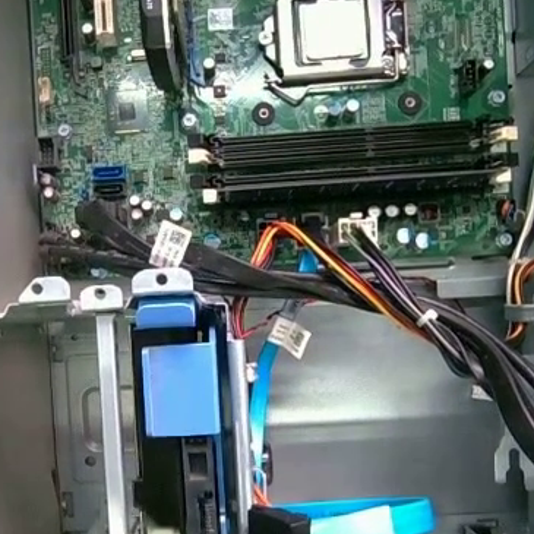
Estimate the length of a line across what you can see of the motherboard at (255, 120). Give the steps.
Physical size ≈ 23.9 cm
Opposite edges: (37, 120), (509, 120)
Size in the image = 509 - 37 = 472 px
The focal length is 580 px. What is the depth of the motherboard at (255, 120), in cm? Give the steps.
Distance from the camera = focal length * physical size / size in the image = 580 * 23.9 / 472 = 29.4 cm
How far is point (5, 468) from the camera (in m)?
0.239
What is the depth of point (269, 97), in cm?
29.8
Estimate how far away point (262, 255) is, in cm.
26.4
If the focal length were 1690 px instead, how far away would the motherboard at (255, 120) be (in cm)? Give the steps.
Distance from the camera = focal length * physical size / size in the image = 1690 * 23.9 / 472 = 85.6 cm
